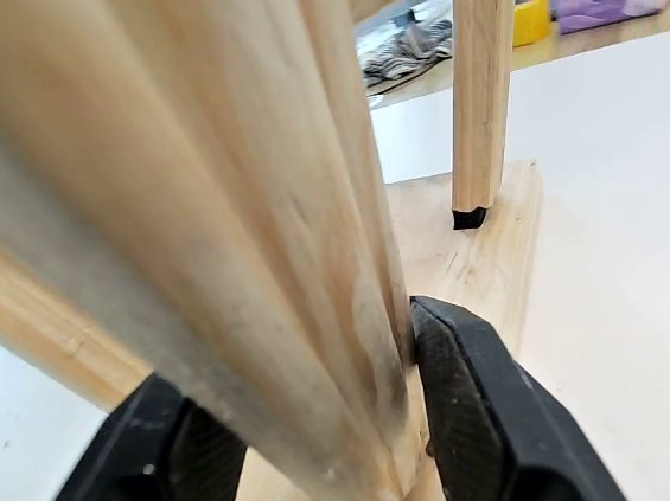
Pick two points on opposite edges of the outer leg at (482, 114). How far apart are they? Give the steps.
True span ≈ 2.4 cm
Endpoints: (454, 114), (506, 114)
Span in pixels = 506 - 454 = 52 px
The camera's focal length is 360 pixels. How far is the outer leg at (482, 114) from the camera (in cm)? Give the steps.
Depth = focal length · true span / span in pixels = 360 · 2.4 / 52 = 16.6 cm
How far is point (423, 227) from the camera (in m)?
0.213
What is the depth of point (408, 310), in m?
0.085
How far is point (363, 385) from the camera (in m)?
0.071
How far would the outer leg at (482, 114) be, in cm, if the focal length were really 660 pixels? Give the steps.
Depth = focal length · true span / span in pixels = 660 · 2.4 / 52 = 30.5 cm
